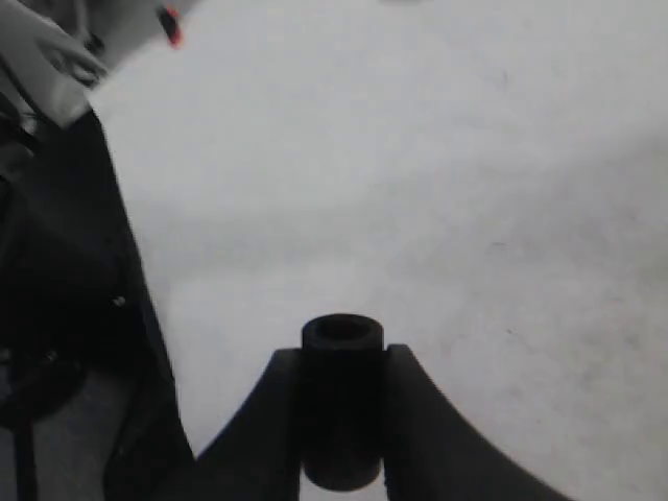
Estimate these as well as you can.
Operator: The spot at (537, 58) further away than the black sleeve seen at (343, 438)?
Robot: Yes
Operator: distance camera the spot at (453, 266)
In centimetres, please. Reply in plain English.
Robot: In this image, the depth of the spot at (453, 266) is roughly 25.6cm.
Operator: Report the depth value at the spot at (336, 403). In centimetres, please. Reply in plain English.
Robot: The spot at (336, 403) is at a depth of 10.0cm.
